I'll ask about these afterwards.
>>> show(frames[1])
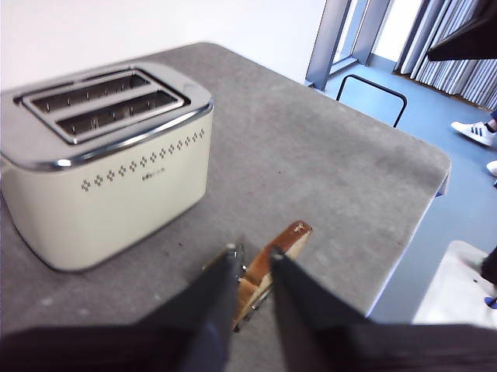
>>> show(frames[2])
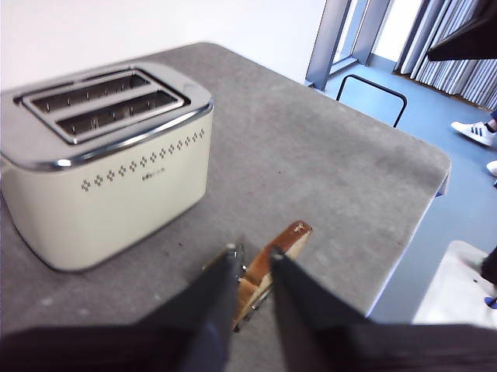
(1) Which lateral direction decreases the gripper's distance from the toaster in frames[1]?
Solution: left
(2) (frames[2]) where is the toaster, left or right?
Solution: left
